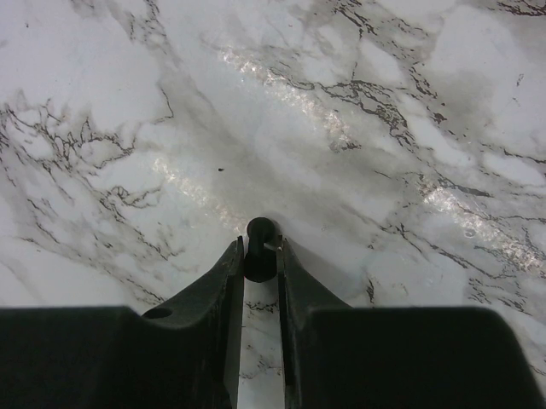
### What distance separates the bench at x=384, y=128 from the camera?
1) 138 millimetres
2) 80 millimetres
1)

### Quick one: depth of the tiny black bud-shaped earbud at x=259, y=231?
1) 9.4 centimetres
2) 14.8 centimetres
2)

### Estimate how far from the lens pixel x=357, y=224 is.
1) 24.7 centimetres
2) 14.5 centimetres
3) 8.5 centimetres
2)

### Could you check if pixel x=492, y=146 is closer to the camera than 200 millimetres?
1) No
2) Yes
2)

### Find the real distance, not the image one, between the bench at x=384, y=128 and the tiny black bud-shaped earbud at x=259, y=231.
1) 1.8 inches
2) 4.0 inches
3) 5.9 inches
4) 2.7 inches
4)

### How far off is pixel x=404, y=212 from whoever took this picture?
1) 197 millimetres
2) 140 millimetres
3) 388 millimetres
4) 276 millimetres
2)

